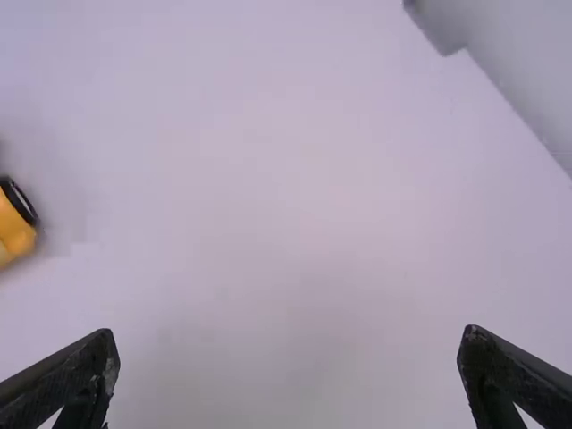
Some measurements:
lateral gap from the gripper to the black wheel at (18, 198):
Left: 0.123 meters
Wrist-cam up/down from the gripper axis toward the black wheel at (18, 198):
Up
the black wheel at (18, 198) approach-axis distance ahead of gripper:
0.075 meters
